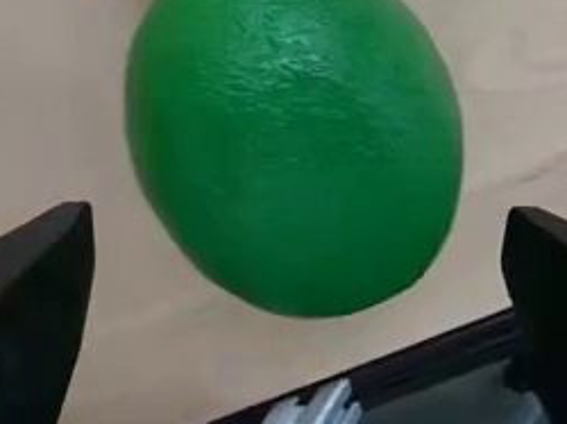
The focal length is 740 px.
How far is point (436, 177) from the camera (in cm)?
14.0
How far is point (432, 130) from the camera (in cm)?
13.9
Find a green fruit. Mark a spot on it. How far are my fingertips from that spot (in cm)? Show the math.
Where the fingertips would meet: at (315, 241), depth ~ 11.0 cm
Green fruit: at (293, 121), depth ~ 13.0 cm
Forward = object depth - fingertip depth = 13.0 - 11.0 = 2.0 cm
Right of the fingertips ~ -0.2 cm
Down from the fingertips ~ -1.8 cm
Straight-line distance = sqrt(forward**2 + right**2 + down**2) = sqrt(2.0**2 + (-0.2)**2 + (-1.8)**2) = 2.7 cm
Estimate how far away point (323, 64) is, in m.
0.13
